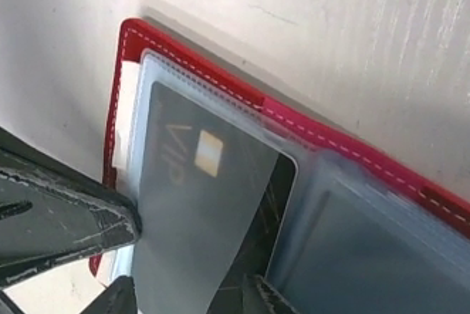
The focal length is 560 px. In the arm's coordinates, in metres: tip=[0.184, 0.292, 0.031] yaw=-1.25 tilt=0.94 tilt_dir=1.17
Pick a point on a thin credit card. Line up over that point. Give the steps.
Thin credit card: at (215, 186)
Where the gripper would land: (243, 267)
Gap right in the image ≈ -0.012 m
Gap up in the image ≈ 0.022 m
Image right, in the arm's axes = (cos(yaw), sin(yaw)) = (cos(-1.25), sin(-1.25)) = (0.315, -0.949)
Image up, in the arm's axes = (-sin(yaw), cos(yaw)) = (0.949, 0.315)
Move = gap right · image right + gap up · image up = -0.012 · (0.315, -0.949) + 0.022 · (0.949, 0.315) = (0.017, 0.018) m
New position = tip + move = (0.184, 0.292) + (0.017, 0.018) = (0.201, 0.310) m
Length of the move = √(0.017² + 0.018²) = 0.025 m
Already lined up (within 0.02 m)? 0.025 ≥ 0.02, so no
